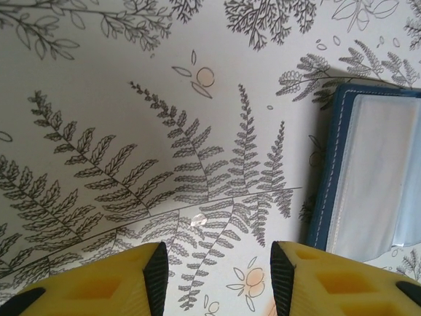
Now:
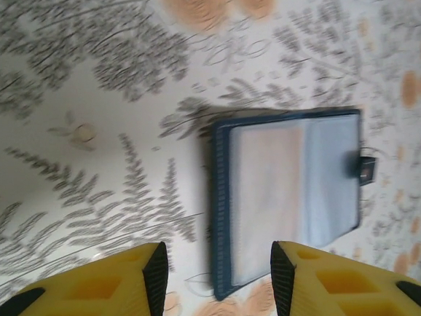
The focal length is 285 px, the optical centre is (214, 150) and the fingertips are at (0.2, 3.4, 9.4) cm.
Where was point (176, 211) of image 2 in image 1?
[278, 181]
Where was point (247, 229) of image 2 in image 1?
[347, 212]
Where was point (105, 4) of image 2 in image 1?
out of view
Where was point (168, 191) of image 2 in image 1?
[274, 157]
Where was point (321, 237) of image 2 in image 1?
[412, 235]
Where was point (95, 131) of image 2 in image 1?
[215, 77]
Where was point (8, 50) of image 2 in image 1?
out of view
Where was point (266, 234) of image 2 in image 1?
[363, 221]
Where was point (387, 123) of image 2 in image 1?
out of view
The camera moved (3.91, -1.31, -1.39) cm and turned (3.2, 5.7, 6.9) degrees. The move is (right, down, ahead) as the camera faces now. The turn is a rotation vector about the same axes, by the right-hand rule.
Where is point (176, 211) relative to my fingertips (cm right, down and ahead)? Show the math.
Match in image 1: (278, 181)
Lens distortion: small
With the camera's turn undone = (278, 181) rotated by (-3.2, -5.7, -6.9) degrees = (253, 190)
Parallax in x = 253 - 176 = 77 px
Pixels from centre = 253 - 214 = 39 px
Depth = (focal length * move right - pixels from centre * move ahead) / parallax = (285 * 3.91 - 39 * (-1.39)) / 77 = (1114.35 - (-54.21)) / 77 = 1168.56 / 77 = 15.2 cm
Right of the camera = (x - centre x) * depth / focal length = (176 - 214) * 15.2 / 285 = -2.0 cm
Down from the camera = (y - centre y) * depth / focal length = (211 - 150) * 15.2 / 285 = 3.3 cm
Offset = (right, down, depth) - fingertips = (-2.0, 3.3, 15.2) - (0.2, 3.4, 9.4) = (-2.2, -0.1, 5.8) cm
Between the fingers? no
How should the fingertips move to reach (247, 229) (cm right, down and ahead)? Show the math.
Match in image 1: (347, 212)
Lens distortion: small
With the camera's turn undone = (347, 212) rotated by (-3.2, -5.7, -6.9) degrees = (322, 212)
Parallax in x = 322 - 247 = 75 px
Pixels from centre = 322 - 214 = 108 px
Depth = (focal length * move right - pixels from centre * move ahead) / parallax = (285 * 3.91 - 108 * (-1.39)) / 75 = (1114.35 - (-150.12)) / 75 = 1264.47 / 75 = 16.9 cm
Right of the camera = (x - centre x) * depth / focal length = (247 - 214) * 16.9 / 285 = 2.0 cm
Down from the camera = (y - centre y) * depth / focal length = (229 - 150) * 16.9 / 285 = 4.7 cm
Offset = (right, down, depth) - fingertips = (2.0, 4.7, 16.9) - (0.2, 3.4, 9.4) = (1.8, 1.3, 7.5) cm
Between the fingers? no
